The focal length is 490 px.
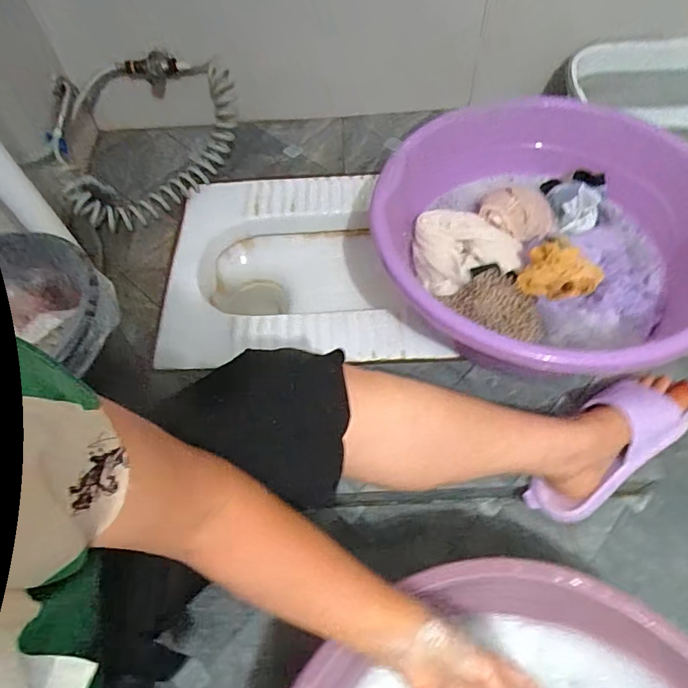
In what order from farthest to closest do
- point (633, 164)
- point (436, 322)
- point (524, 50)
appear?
point (524, 50) → point (633, 164) → point (436, 322)

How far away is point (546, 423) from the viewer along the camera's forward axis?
57.5cm

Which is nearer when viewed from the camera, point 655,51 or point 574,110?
point 574,110

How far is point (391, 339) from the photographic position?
760 millimetres

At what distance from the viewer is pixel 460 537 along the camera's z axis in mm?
692

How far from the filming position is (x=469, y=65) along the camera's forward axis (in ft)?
3.73

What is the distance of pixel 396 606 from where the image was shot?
1.352ft

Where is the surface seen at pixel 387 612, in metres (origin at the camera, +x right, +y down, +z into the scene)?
(0.036, 0.223, 0.409)

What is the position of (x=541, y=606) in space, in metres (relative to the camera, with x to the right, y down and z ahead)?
(0.204, 0.270, 0.507)

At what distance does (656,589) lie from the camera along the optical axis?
0.63 meters

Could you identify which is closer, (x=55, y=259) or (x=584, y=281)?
(x=55, y=259)

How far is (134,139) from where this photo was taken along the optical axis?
108.0 centimetres

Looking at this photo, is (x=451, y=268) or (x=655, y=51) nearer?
(x=451, y=268)

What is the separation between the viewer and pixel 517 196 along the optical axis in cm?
80.8

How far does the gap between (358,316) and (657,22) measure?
102.7cm

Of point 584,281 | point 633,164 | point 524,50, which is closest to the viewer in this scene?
point 584,281

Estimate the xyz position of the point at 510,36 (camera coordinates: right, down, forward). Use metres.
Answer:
(0.359, -0.662, 1.060)

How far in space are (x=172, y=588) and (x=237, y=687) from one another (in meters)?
0.17

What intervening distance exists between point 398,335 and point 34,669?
609 mm

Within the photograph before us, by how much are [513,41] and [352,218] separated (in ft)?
1.88

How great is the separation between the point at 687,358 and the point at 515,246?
0.33 m

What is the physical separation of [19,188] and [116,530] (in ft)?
2.10

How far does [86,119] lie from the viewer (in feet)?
3.54
